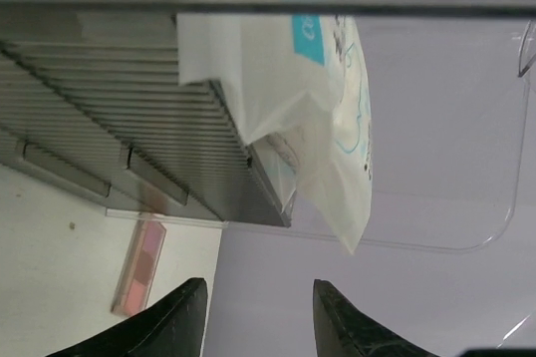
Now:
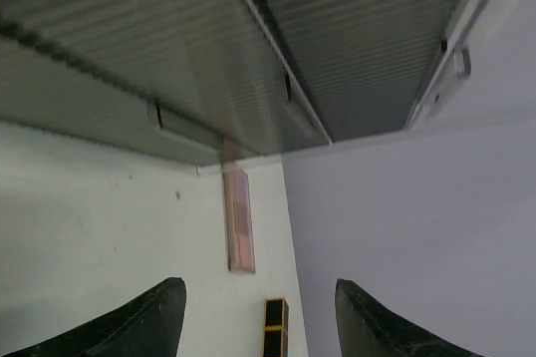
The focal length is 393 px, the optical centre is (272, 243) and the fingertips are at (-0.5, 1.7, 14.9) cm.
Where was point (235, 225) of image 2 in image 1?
[133, 271]
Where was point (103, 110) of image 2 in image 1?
out of view
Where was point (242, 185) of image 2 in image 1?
[156, 237]
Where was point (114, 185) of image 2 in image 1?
out of view
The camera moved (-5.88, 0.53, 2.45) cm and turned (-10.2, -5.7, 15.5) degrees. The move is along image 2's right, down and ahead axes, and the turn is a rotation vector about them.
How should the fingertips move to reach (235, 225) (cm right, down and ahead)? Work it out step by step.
Same point in image 1: (133, 271)
Lens distortion: small
Corrected for the turn = (133, 271) rotated by (10.2, 5.7, -15.5) degrees = (179, 232)
Disparity in x = 179 − 235 = -56 px
Pixels from centre = 179 − 272 = -93 px
Depth = (focal length × move right − pixels from centre × move ahead) / disparity = (393 × (-5.88) − (-93) × 2.45) / (-56) = (-2310.84 − (-227.85)) / (-56) = -2082.99 / (-56) = 37.2 cm
Right of the camera = (x − centre x) × depth / focal length = (235 − 272) × 37.2 / 393 = -3.5 cm
Down from the camera = (y − centre y) × depth / focal length = (225 − 243) × 37.2 / 393 = -1.7 cm
From the fingertips = (right, down, depth) − fingertips = (-3.5, -1.7, 37.2) − (-0.5, 1.7, 14.9) = (-3.0, -3.4, 22.3) cm
Would closing now pinch that exact spot? no
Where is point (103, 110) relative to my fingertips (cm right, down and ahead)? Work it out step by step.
Same point in image 1: out of view, so can't triangulate
Estimated depth ≈ 14.5 cm
Right of the camera = (x − centre x) × depth / focal length = (103 − 272) × 14.5 / 393 = -6.2 cm
Down from the camera = (y − centre y) × depth / focal length = (110 − 243) × 14.5 / 393 = -4.9 cm
From the fingertips = (right, down, depth) − fingertips = (-6.2, -4.9, 14.5) − (-0.5, 1.7, 14.9) = (-5.7, -6.6, -0.4) cm
Would closing now pinch that exact spot? no
